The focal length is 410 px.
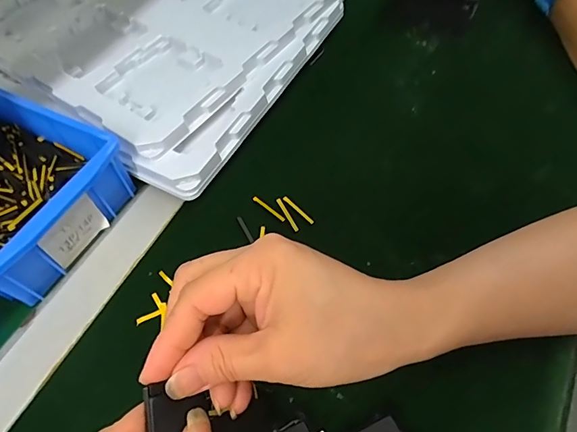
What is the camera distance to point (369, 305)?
0.177m

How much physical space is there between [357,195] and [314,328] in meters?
0.189

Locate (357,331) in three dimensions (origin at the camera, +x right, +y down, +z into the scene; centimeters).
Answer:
(2.9, 4.8, 17.3)

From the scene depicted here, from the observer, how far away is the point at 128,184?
349 millimetres

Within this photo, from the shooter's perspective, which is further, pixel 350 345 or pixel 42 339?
pixel 42 339

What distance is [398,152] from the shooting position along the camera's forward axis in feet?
1.216

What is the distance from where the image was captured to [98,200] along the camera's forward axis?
321mm

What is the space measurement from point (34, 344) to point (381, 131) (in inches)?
12.90

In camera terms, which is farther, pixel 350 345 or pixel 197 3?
pixel 197 3

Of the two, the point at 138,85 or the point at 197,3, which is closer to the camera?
the point at 138,85

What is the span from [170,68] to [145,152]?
10.8cm

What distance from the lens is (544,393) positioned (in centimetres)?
25.1

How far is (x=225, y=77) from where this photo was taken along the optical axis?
1.203 feet

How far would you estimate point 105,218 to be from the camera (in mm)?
335

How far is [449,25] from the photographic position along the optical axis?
45.3 cm

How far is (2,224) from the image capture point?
334mm

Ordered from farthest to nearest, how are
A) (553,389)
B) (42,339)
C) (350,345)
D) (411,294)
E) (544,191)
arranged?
(544,191)
(42,339)
(553,389)
(411,294)
(350,345)

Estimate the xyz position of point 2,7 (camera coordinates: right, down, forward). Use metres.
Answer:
(-0.325, -0.237, 0.471)

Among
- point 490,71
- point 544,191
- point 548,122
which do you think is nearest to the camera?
point 544,191

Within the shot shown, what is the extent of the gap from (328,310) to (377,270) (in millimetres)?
142

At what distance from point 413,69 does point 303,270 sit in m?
0.324

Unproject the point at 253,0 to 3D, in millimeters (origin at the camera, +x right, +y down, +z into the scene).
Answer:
(-37, -232, 446)

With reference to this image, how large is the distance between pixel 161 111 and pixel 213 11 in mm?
151
